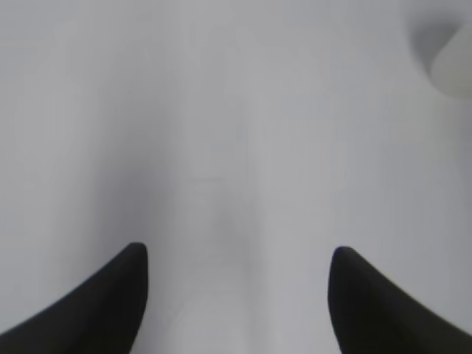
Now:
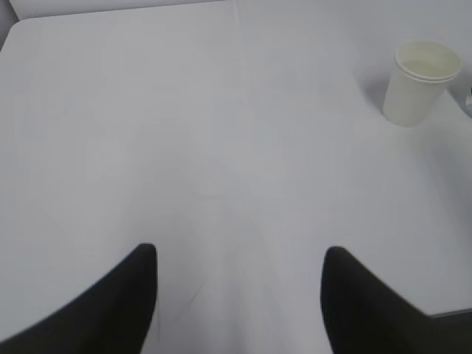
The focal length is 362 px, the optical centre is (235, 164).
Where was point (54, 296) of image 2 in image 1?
[4, 311]
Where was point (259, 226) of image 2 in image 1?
[253, 229]
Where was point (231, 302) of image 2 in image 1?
[217, 326]
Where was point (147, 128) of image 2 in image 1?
[114, 79]
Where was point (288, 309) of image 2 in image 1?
[282, 336]
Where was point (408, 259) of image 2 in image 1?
[417, 280]
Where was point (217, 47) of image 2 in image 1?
out of view
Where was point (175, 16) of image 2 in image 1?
out of view
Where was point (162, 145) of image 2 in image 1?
[135, 107]
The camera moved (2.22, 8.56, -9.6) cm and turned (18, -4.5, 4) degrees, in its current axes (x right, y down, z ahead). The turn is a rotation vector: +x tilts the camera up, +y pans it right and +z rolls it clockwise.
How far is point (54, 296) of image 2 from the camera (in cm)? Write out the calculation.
Same point in image 1: (4, 311)
Lens distortion: small
Without the rotation = (4, 311) rotated by (-18, 4.5, -4) degrees = (16, 475)
Shift in y = 475 - 296 = 179 px
Pixels from centre = 475 - 164 = 311 px
Depth = (focal length * move down - pixels from centre * move ahead) / shift = (362 * 8.56 - 311 * (-9.6)) / 179 = (3098.72 - (-2985.6)) / 179 = 6084.32 / 179 = 34.0 cm
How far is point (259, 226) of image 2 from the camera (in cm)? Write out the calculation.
Same point in image 1: (253, 229)
Lens distortion: small
Without the rotation = (253, 229) rotated by (-18, 4.5, -4) degrees = (295, 356)
Shift in y = 356 - 226 = 130 px
Pixels from centre = 356 - 164 = 192 px
Depth = (focal length * move down - pixels from centre * move ahead) / shift = (362 * 8.56 - 192 * (-9.6)) / 130 = (3098.72 - (-1843.2)) / 130 = 4941.92 / 130 = 38.0 cm
